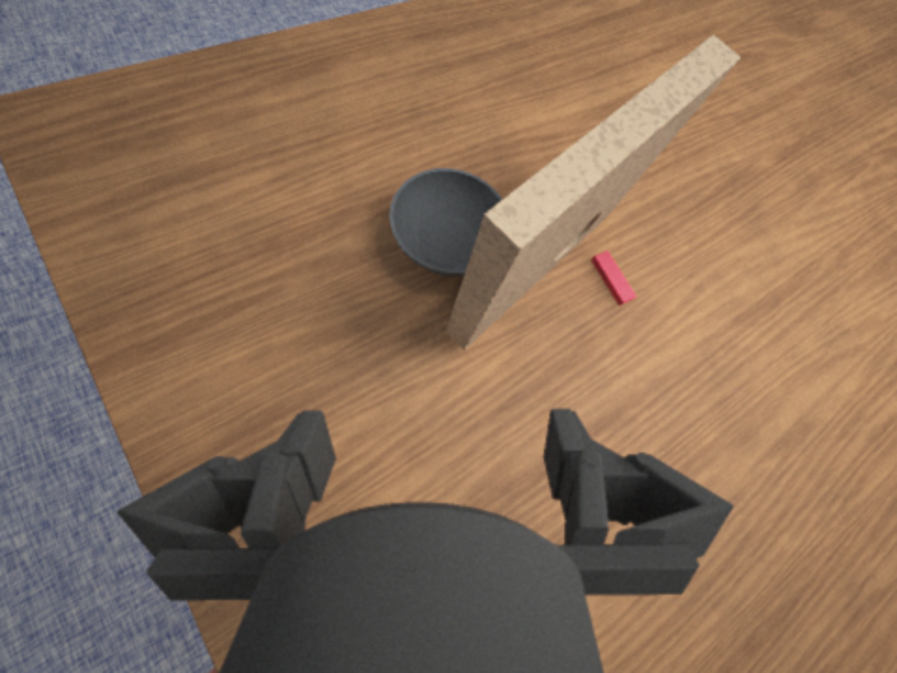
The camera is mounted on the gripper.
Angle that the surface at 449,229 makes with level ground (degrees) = 0°
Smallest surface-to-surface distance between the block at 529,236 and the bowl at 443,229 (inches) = 0.5 inches
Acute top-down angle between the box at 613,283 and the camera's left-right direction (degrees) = 64°
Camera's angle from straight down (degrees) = 19°
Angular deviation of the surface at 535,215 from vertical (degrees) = 90°
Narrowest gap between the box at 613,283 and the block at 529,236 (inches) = 0.7 inches
